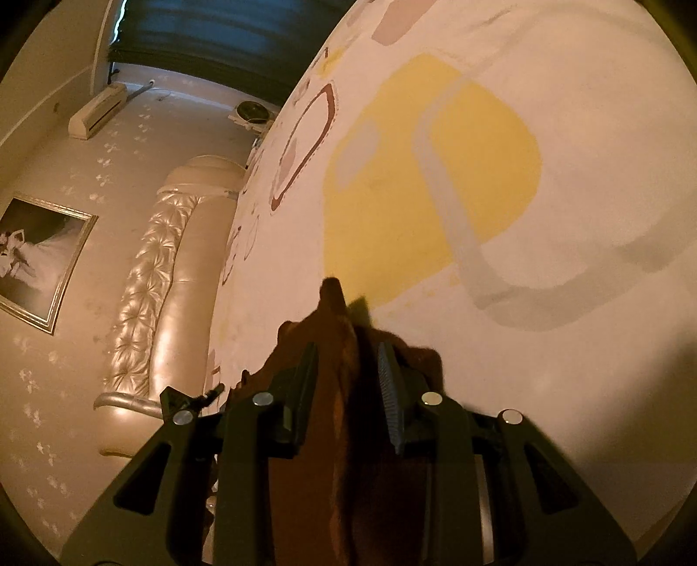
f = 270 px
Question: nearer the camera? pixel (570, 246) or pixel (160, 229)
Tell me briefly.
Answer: Pixel (570, 246), it seems.

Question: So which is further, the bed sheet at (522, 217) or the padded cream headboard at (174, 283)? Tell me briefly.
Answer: That would be the padded cream headboard.

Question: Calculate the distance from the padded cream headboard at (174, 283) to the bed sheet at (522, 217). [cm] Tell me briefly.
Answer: It comes to 135.5 centimetres.

